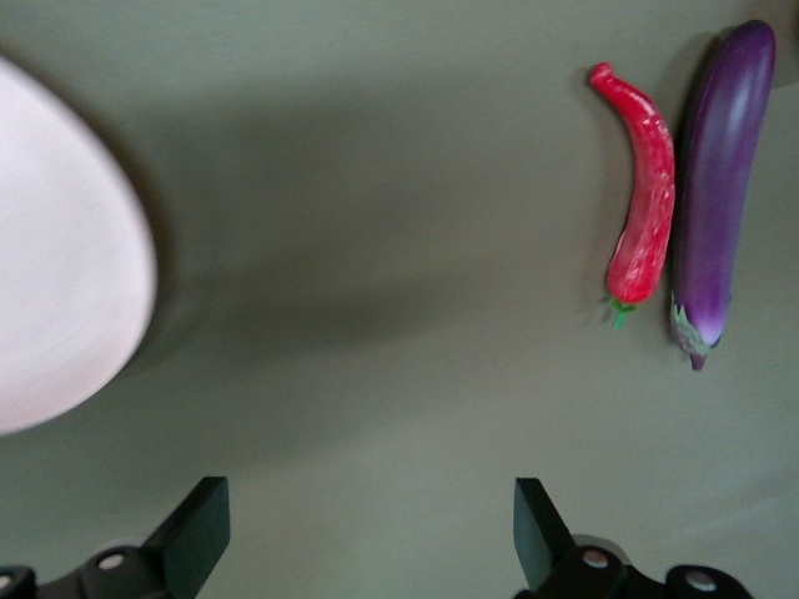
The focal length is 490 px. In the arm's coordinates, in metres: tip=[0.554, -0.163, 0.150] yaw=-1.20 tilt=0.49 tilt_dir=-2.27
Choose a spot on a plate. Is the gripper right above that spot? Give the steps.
Plate: pixel (76, 240)
Spot straight below the gripper: (321, 287)
Offset right in the image ~ -0.118 m
Offset up in the image ~ 0.049 m
Image right, in the arm's axes = (cos(yaw), sin(yaw)) = (cos(-1.20), sin(-1.20)) = (0.362, -0.932)
Image up, in the arm's axes = (-sin(yaw), cos(yaw)) = (0.932, 0.362)
Move = offset right * image right + offset up * image up = -0.118 * (0.362, -0.932) + 0.049 * (0.932, 0.362) = (0.003, 0.128) m
Goal = tip + move = (0.554, -0.163) + (0.003, 0.128) = (0.557, -0.035) m
Distance to move = sqrt(0.003**2 + 0.128**2) = 0.128 m
Lined up (within 0.02 m)? 0.128 >= 0.02, so no
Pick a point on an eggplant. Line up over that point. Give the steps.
Eggplant: pixel (730, 96)
Spot straight below the gripper: (321, 287)
Offset right in the image ~ 0.244 m
Offset up in the image ~ 0.099 m
Image right, in the arm's axes = (cos(yaw), sin(yaw)) = (cos(-1.20), sin(-1.20)) = (0.362, -0.932)
Image up, in the arm's axes = (-sin(yaw), cos(yaw)) = (0.932, 0.362)
Move = offset right * image right + offset up * image up = 0.244 * (0.362, -0.932) + 0.099 * (0.932, 0.362) = (0.181, -0.192) m
Goal = tip + move = (0.554, -0.163) + (0.181, -0.192) = (0.735, -0.355) m
Distance to move = sqrt(0.181**2 + (-0.192)**2) = 0.264 m
Lined up already (within 0.02 m)? 0.264 >= 0.02, so no
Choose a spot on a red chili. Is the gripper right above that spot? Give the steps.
Red chili: pixel (637, 265)
Spot straight below the gripper: (321, 287)
Offset right in the image ~ 0.208 m
Offset up in the image ~ -0.005 m, after correcting for the viewing angle (in raw pixels, the point is above the landing spot)
Image right, in the arm's axes = (cos(yaw), sin(yaw)) = (cos(-1.20), sin(-1.20)) = (0.362, -0.932)
Image up, in the arm's axes = (-sin(yaw), cos(yaw)) = (0.932, 0.362)
Move = offset right * image right + offset up * image up = 0.208 * (0.362, -0.932) + (-0.005) * (0.932, 0.362) = (0.071, -0.196) m
Goal = tip + move = (0.554, -0.163) + (0.071, -0.196) = (0.625, -0.359) m
Distance to move = sqrt(0.071**2 + (-0.196)**2) = 0.208 m
Lined up (within 0.02 m)? 0.208 >= 0.02, so no
